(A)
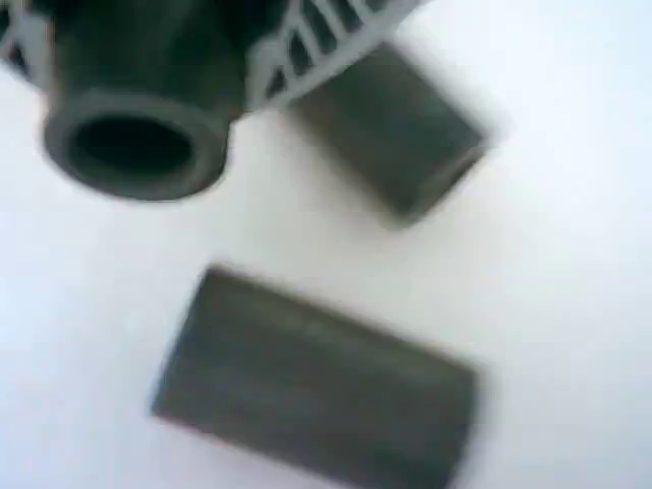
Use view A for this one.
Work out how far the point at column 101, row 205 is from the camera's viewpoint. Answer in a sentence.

The distance between the lens and the point at column 101, row 205 is 183 millimetres.

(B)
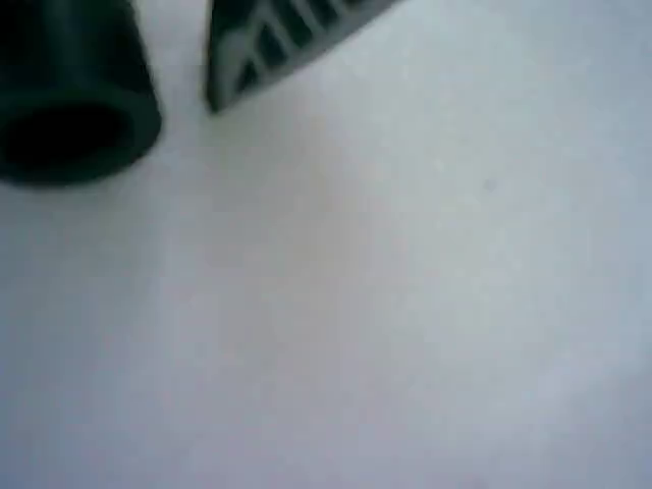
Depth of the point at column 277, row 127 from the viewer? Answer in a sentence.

The image puts the point at column 277, row 127 at a depth of 123 millimetres.

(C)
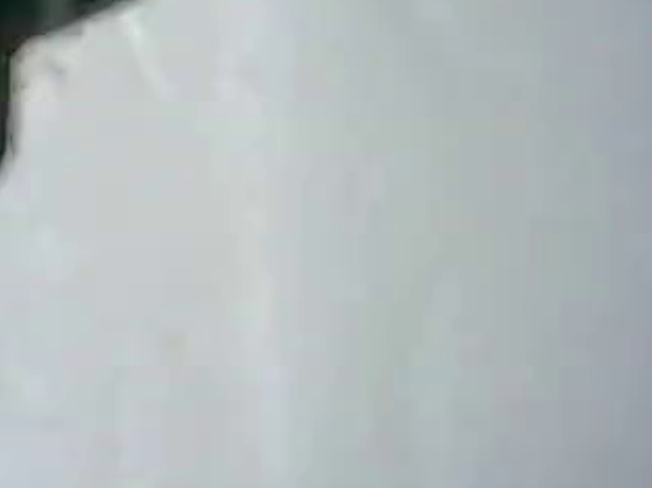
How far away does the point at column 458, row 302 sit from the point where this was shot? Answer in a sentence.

The camera is separated from the point at column 458, row 302 by 235 millimetres.

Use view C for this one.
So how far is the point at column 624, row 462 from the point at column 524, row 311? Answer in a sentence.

As the crow flies, the point at column 624, row 462 to the point at column 524, row 311 is 49 millimetres.

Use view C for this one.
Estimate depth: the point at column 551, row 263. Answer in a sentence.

Along the camera's viewing axis, the point at column 551, row 263 is 236 millimetres out.

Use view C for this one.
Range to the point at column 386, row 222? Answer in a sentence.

The distance from the camera to the point at column 386, row 222 is 229 millimetres.

